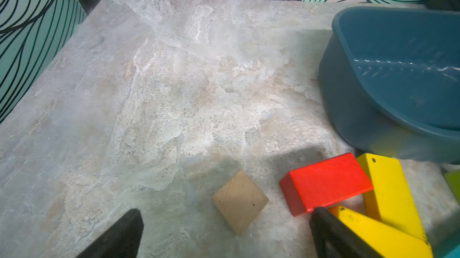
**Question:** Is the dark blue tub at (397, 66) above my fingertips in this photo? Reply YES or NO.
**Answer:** YES.

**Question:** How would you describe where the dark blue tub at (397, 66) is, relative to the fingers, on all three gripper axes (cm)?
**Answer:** That's 22.8 cm right, 3.9 cm up and 17.0 cm forward.

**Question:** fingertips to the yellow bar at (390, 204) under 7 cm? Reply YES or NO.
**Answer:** NO

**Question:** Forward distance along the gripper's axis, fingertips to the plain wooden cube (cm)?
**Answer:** 1.7 cm ahead.

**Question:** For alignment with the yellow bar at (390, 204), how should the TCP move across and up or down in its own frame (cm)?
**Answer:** In the tool frame, pointing the fingers straight at the yellow bar at (390, 204) calls for a shift of 12.6 cm right and 2.9 cm down.

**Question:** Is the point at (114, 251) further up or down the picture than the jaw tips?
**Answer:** The point at (114, 251) is further down in the picture.

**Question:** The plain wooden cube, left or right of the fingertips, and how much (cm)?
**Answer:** My estimate is 0.9 cm right.

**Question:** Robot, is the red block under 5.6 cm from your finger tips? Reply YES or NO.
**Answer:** NO

